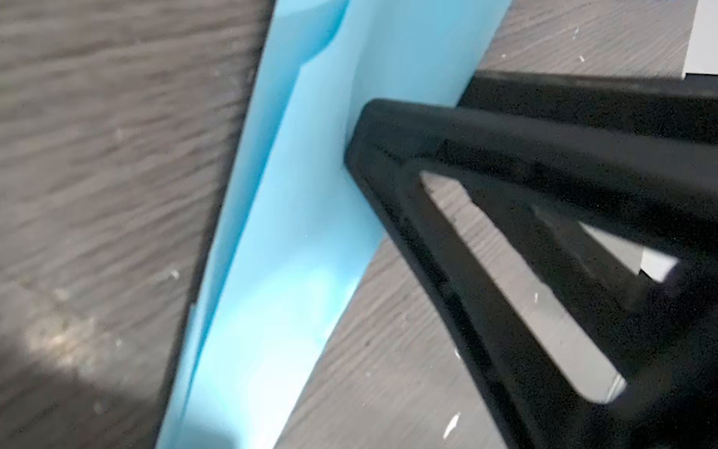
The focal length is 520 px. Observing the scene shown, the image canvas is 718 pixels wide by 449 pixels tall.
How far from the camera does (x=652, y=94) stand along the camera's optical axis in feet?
0.351

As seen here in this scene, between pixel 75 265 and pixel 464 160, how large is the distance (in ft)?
0.213

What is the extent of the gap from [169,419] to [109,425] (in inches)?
0.47

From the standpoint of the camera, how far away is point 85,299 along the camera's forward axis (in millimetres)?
64

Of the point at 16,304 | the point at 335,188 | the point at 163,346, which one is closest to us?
the point at 16,304

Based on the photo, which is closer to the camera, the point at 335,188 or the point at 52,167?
the point at 52,167

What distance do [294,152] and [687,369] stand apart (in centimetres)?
6.3

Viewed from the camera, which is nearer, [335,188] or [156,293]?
[156,293]

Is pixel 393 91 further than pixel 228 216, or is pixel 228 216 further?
pixel 393 91

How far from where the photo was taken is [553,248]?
0.420 feet

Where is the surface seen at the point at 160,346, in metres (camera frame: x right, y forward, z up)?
(-0.031, 0.077, -0.018)

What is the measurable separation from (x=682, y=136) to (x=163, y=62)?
0.091m

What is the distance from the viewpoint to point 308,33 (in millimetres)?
89

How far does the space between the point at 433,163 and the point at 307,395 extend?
56mm

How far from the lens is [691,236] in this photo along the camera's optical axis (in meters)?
0.076

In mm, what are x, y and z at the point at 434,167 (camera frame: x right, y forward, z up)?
(12, 96, 9)

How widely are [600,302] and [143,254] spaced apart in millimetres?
100

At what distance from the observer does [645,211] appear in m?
0.080

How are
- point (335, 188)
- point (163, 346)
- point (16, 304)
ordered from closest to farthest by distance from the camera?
point (16, 304) < point (163, 346) < point (335, 188)

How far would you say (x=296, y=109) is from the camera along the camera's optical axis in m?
0.090

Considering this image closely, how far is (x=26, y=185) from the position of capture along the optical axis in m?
0.053

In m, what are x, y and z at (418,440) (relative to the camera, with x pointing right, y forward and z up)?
(0.017, 0.181, -0.066)

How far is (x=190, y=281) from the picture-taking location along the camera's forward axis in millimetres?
80
